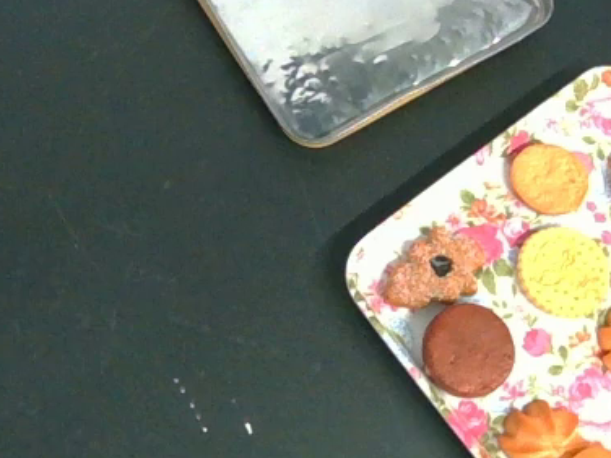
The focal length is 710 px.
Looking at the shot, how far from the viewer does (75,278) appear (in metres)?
0.35

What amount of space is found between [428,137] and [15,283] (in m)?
0.23

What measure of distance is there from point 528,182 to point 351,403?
0.15 m

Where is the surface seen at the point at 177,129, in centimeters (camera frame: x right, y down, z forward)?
(-6.9, -5.4, 38.1)

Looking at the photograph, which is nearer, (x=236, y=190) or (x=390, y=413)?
(x=390, y=413)

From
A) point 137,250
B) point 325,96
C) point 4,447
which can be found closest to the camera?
point 4,447

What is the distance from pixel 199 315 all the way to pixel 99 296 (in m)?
0.05

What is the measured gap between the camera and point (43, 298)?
34.8cm

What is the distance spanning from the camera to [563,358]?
1.165 feet

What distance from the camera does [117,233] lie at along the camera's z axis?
1.183 ft

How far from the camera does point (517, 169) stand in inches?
14.92

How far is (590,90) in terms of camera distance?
1.319ft

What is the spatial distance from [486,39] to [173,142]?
0.19m

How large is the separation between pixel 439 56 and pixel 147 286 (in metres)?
0.21

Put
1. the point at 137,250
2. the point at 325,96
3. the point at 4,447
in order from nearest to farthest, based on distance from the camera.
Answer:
the point at 4,447, the point at 137,250, the point at 325,96

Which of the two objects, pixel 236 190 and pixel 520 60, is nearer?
pixel 236 190

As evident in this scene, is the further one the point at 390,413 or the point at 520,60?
the point at 520,60

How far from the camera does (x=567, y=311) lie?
1.169 feet

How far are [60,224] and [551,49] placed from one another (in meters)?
0.29

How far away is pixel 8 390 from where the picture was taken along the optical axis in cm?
33.4

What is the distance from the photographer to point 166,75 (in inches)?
15.33

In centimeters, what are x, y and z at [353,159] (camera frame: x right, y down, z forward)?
(2.6, -3.8, 38.3)

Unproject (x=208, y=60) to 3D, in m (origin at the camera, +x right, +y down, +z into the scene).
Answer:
(-0.054, -0.095, 0.394)
